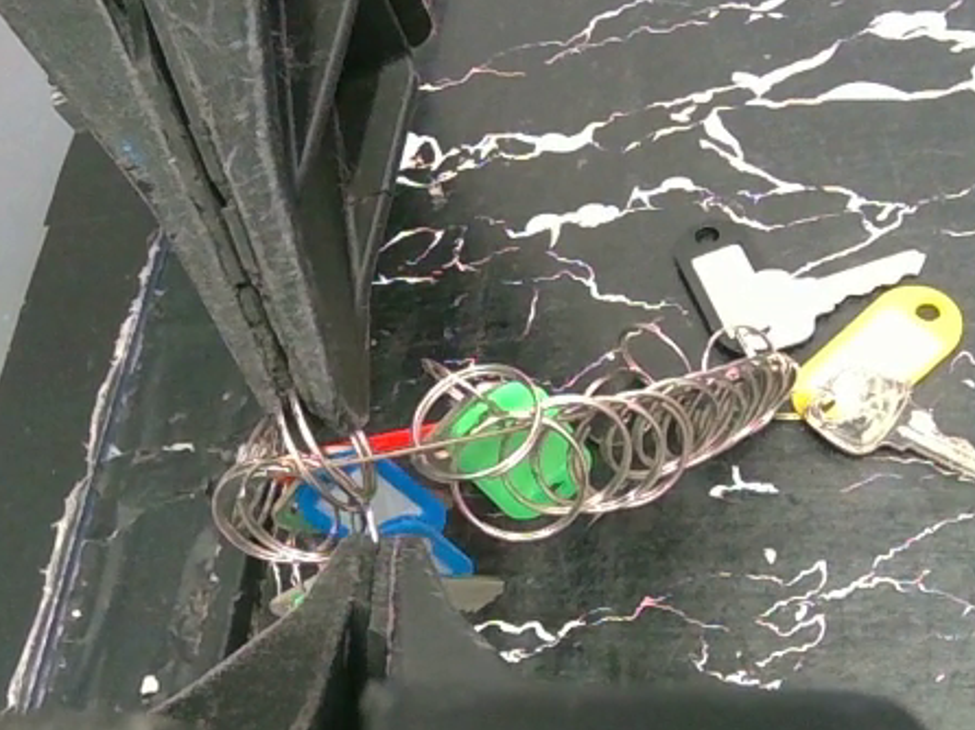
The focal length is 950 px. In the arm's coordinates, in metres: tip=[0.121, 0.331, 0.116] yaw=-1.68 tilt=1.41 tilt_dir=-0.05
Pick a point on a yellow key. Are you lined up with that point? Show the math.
Yellow key: at (899, 339)
Going straight down, the gripper lands at: (525, 710)
Error right in the picture ~ 0.105 m
Error up in the picture ~ 0.082 m
Picture right, in the arm's axes = (cos(yaw), sin(yaw)) = (cos(-1.68), sin(-1.68)) = (-0.109, -0.994)
Picture up, in the arm's axes = (-sin(yaw), cos(yaw)) = (0.994, -0.109)
Move = error right * picture right + error up * picture up = 0.105 * (-0.109, -0.994) + 0.082 * (0.994, -0.109) = (0.070, -0.113) m
Target = tip + move = (0.121, 0.331) + (0.070, -0.113) = (0.191, 0.218) m
Length of the move = sqrt(0.070**2 + (-0.113)**2) = 0.133 m
Lined up (within 0.02 m)? 0.133 >= 0.02, so no
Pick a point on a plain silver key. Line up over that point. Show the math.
Plain silver key: at (866, 416)
Going straight down, the gripper lands at: (525, 710)
Error right in the picture ~ 0.093 m
Error up in the picture ~ 0.062 m
Picture right, in the arm's axes = (cos(yaw), sin(yaw)) = (cos(-1.68), sin(-1.68)) = (-0.109, -0.994)
Picture up, in the arm's axes = (-sin(yaw), cos(yaw)) = (0.994, -0.109)
Move = error right * picture right + error up * picture up = 0.093 * (-0.109, -0.994) + 0.062 * (0.994, -0.109) = (0.051, -0.099) m
Target = tip + move = (0.121, 0.331) + (0.051, -0.099) = (0.172, 0.232) m
Length of the move = sqrt(0.051**2 + (-0.099)**2) = 0.111 m
Already lined up (within 0.02 m)? 0.111 >= 0.02, so no
